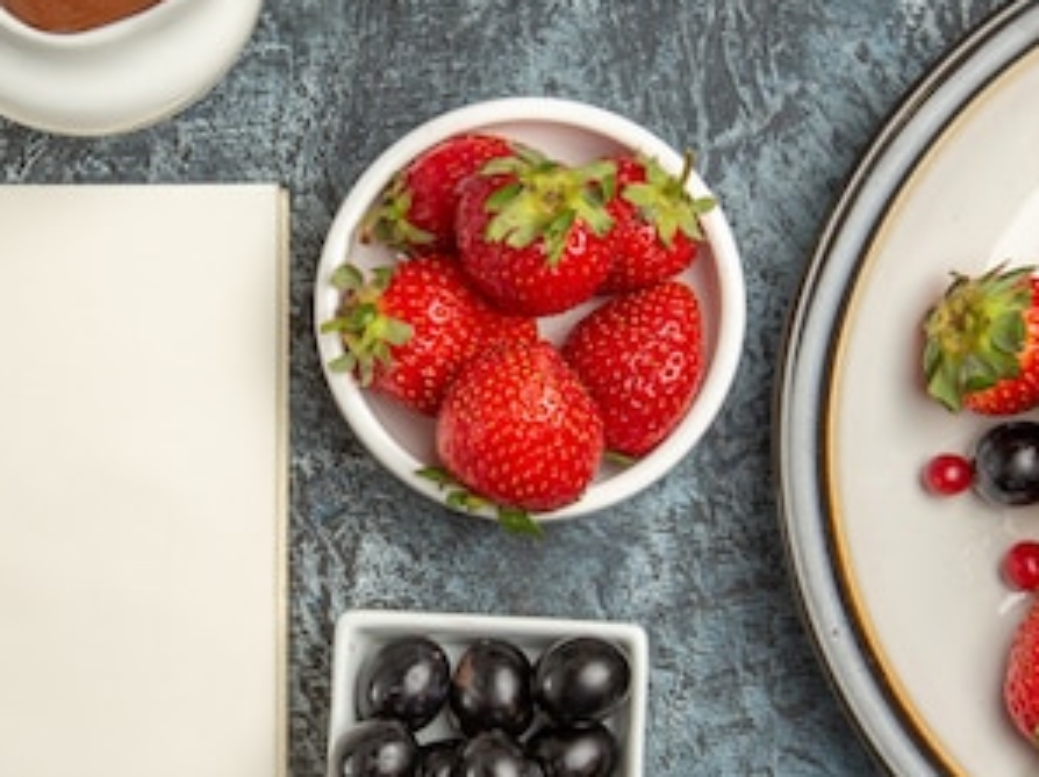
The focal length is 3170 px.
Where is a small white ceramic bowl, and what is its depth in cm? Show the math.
Position in the image: (573, 148)
Endpoints: (319, 283), (744, 301)
Size in the image = sqrt((744 - 319)^2 + (301 - 283)^2) = 425 px
Real size: about 10.2 cm
Distance from the camera = focal length * real size / size in the image = 3170 * 10.2 / 425 = 76.1 cm
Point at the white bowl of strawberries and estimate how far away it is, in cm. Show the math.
Position in the image: (531, 308)
Endpoints: (319, 350), (740, 270)
Size in the image = sqrt((740 - 319)^2 + (350 - 270)^2) = 429 px
Real size: about 10.2 cm
Distance from the camera = focal length * real size / size in the image = 3170 * 10.2 / 429 = 75.4 cm
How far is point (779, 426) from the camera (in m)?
0.766
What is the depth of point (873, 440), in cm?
77.2
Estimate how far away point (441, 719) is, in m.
0.773
